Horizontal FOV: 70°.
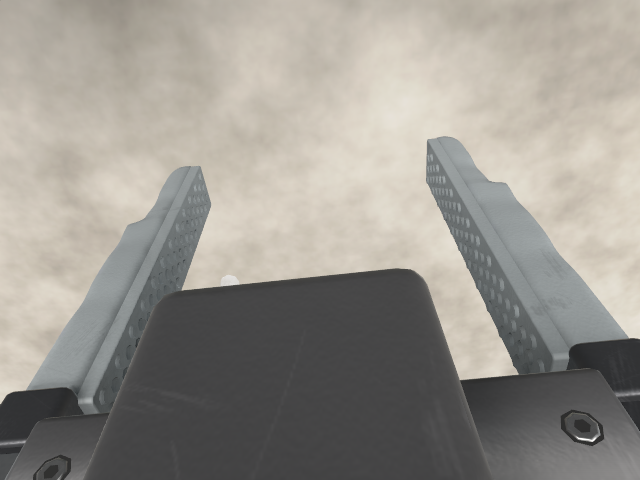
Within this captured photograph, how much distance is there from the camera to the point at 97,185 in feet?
2.401

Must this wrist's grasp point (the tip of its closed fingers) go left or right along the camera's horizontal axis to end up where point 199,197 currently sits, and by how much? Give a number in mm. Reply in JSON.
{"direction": "left", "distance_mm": 40}

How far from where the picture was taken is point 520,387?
6.1cm

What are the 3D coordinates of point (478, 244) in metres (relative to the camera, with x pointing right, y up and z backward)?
(0.039, -0.001, -0.112)

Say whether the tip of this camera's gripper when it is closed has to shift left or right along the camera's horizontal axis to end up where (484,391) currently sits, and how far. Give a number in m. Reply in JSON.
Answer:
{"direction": "right", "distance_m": 0.024}

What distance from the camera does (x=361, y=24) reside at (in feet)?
1.995

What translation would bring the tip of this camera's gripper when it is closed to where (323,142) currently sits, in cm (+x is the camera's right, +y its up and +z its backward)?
(0.7, 12.6, -53.3)

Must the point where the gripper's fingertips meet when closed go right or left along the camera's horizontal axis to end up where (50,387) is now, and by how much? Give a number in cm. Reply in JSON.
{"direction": "left", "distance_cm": 4.8}

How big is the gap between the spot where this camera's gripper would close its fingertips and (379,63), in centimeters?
52.7

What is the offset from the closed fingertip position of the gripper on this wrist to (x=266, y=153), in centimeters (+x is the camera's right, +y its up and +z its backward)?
(-8.2, 11.0, -54.1)

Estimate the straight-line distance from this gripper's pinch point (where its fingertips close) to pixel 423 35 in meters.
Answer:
0.537

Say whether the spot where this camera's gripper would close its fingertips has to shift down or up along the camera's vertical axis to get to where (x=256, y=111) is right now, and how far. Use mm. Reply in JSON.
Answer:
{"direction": "up", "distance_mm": 165}

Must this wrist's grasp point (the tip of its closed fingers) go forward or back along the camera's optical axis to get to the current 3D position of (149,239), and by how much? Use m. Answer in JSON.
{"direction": "back", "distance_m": 0.043}

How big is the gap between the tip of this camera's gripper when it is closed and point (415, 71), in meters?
0.541

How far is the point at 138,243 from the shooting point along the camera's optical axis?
0.401ft

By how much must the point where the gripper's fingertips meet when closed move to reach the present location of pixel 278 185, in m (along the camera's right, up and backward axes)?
(-0.066, 0.064, -0.573)

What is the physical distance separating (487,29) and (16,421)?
2.245ft

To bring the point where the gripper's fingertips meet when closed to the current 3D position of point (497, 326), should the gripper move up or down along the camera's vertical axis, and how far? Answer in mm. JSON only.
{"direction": "down", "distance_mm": 45}

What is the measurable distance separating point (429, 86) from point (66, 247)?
0.664 m

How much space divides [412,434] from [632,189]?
2.940 feet
